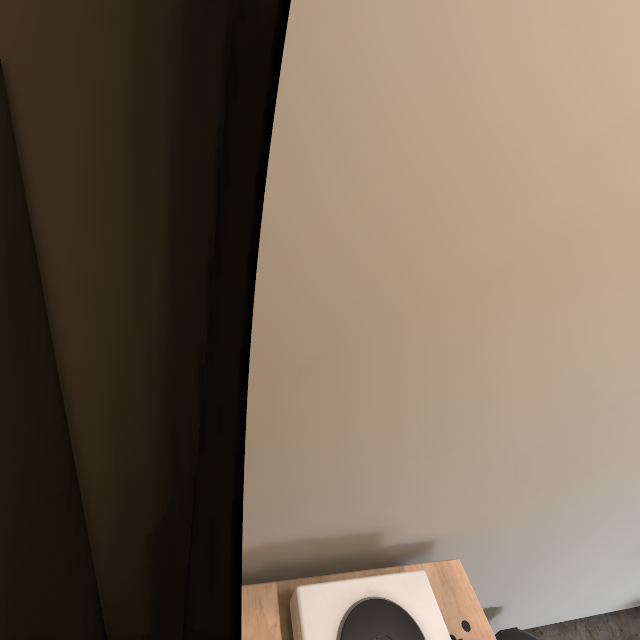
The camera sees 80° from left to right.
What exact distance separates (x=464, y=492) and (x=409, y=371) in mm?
411

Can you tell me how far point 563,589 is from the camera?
1.340 m

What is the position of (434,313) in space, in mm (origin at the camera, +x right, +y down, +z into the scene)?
(150, -9, 495)

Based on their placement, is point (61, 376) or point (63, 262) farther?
point (61, 376)

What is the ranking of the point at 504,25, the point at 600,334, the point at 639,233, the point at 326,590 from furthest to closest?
1. the point at 326,590
2. the point at 600,334
3. the point at 639,233
4. the point at 504,25

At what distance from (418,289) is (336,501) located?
0.457 metres

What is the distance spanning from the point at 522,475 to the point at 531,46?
2.531 ft

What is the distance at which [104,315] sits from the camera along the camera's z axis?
40.4 centimetres

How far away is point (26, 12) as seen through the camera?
0.264 m

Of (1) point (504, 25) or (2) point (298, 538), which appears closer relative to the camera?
(1) point (504, 25)

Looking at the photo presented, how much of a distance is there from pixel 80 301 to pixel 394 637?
2.289ft

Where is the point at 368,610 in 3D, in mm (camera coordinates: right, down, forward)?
(83, 498, 647)

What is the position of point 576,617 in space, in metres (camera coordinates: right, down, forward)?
(1.103, 1.279, 1.621)

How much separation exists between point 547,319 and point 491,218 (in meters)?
0.208

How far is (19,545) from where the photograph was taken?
0.368m

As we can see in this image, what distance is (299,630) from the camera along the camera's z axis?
620 millimetres

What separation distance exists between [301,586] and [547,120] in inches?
30.49

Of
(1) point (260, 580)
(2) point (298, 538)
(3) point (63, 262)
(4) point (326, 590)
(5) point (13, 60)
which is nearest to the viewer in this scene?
(5) point (13, 60)

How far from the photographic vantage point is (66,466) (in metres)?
0.484

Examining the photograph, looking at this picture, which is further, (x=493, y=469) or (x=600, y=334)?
(x=493, y=469)

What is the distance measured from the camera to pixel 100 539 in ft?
2.057

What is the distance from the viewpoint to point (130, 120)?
0.311 metres

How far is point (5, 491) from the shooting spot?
33.2cm
